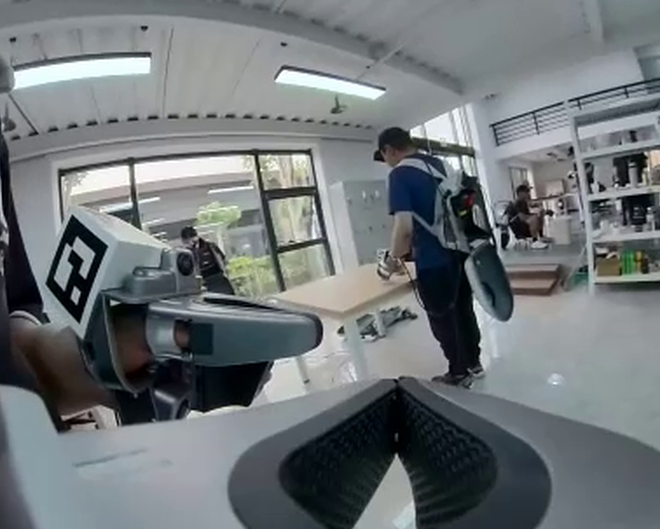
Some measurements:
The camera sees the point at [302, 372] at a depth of 207.0 centimeters.
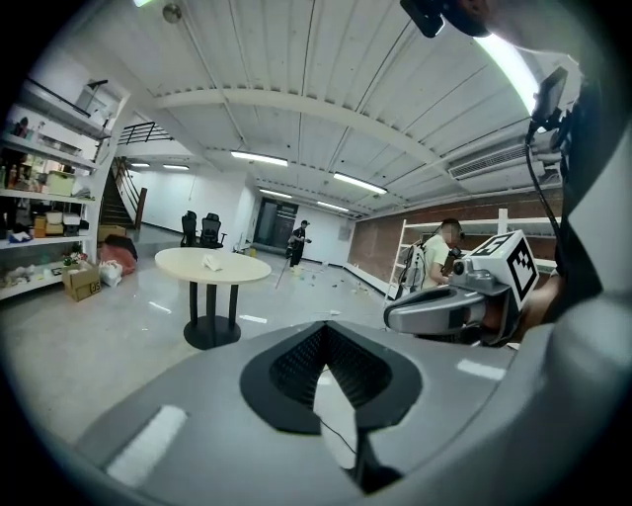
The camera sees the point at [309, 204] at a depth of 545.7 centimeters.
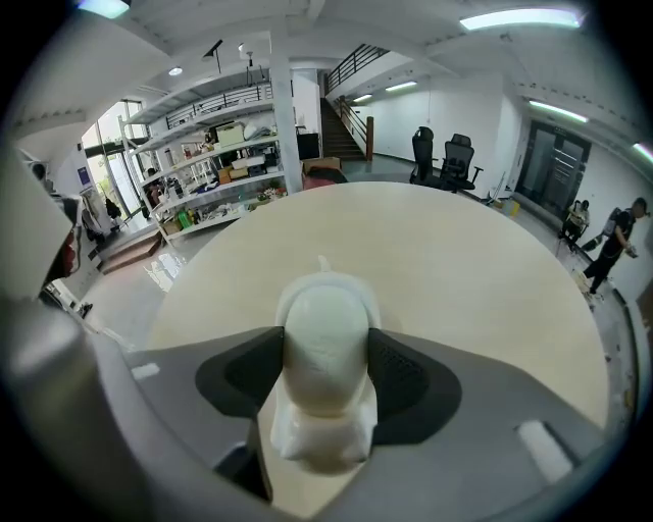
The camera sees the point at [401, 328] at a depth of 15.6 centimeters.
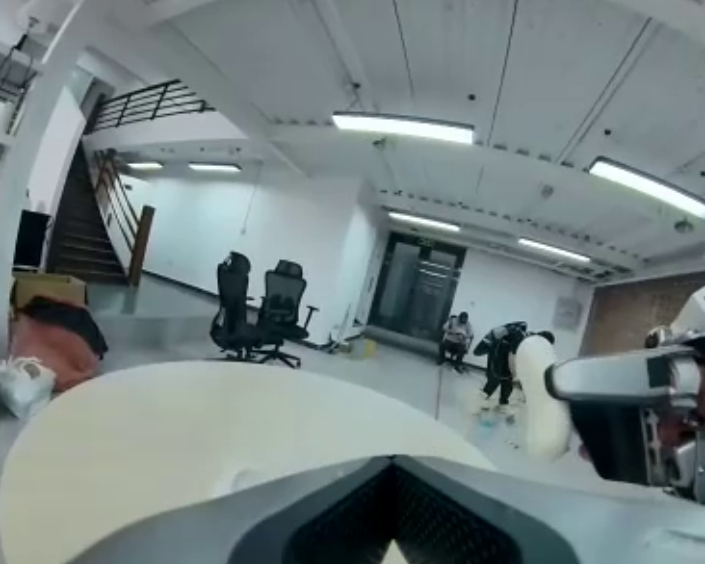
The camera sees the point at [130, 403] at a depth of 51.7 centimeters.
